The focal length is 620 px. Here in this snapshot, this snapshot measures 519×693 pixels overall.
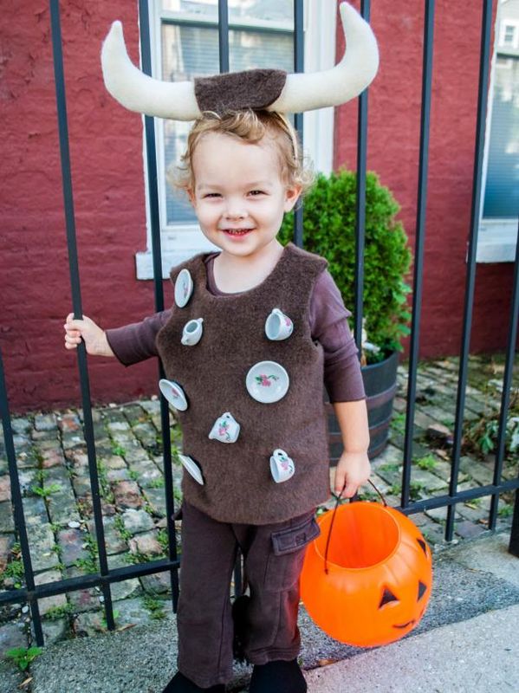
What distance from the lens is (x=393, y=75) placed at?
470cm

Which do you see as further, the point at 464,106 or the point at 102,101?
the point at 464,106

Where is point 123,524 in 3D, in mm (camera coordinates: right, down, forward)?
(-637, 834, 2922)

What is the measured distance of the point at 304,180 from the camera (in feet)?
4.90

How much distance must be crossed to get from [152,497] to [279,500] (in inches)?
71.8

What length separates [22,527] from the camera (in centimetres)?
180

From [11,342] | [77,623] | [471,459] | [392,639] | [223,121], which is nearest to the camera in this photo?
[223,121]

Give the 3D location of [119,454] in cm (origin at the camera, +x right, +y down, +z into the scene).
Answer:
(-83, 64, 369)

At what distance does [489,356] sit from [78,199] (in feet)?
12.6

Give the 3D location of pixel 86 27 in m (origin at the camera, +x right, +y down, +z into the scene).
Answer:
(-1.09, -2.01, 3.92)

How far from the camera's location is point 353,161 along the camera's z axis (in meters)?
4.71

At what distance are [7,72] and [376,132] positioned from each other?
264 cm

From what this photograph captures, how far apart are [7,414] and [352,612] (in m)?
1.05

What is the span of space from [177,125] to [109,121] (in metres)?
0.60

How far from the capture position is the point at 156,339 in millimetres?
1599

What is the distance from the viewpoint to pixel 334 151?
4.71 m

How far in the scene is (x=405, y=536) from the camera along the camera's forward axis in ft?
5.40

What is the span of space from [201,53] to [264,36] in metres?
0.52

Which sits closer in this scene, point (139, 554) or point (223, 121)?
point (223, 121)

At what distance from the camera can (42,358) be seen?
4.36 m

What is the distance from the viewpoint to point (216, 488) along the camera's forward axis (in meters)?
1.54

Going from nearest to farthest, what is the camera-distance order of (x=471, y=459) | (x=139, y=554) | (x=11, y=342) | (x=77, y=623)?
(x=77, y=623), (x=139, y=554), (x=471, y=459), (x=11, y=342)

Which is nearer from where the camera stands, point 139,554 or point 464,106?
point 139,554
